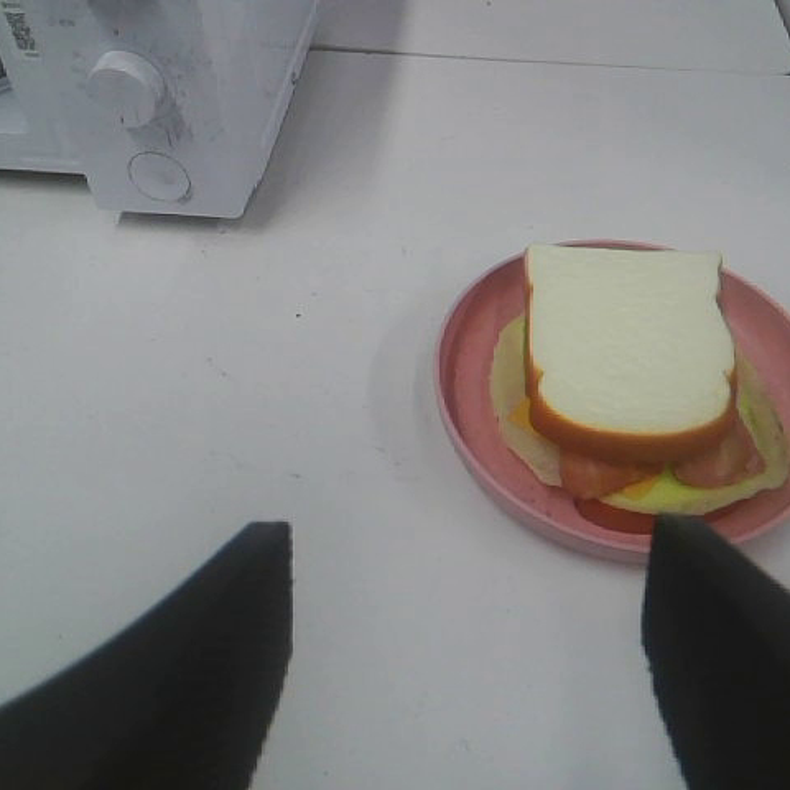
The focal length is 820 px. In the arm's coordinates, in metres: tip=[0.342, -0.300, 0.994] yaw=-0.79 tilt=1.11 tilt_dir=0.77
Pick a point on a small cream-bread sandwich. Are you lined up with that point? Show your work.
Small cream-bread sandwich: at (629, 354)
Where the gripper would land, going straight down: below the image
Offset right in the image: about 0.091 m
Offset up in the image: about 0.218 m
Image right, in the arm's axes = (cos(yaw), sin(yaw)) = (cos(-0.79), sin(-0.79)) = (0.704, -0.710)
Image up, in the arm's axes = (-sin(yaw), cos(yaw)) = (0.710, 0.704)
Move = offset right * image right + offset up * image up = 0.091 * (0.704, -0.710) + 0.218 * (0.710, 0.704) = (0.219, 0.089) m
New position = tip + move = (0.342, -0.300) + (0.219, 0.089) = (0.561, -0.211) m
Length of the move = sqrt(0.219^2 + 0.089^2) = 0.236 m
Lined up (within 0.02 m)? 0.236 >= 0.02, so no
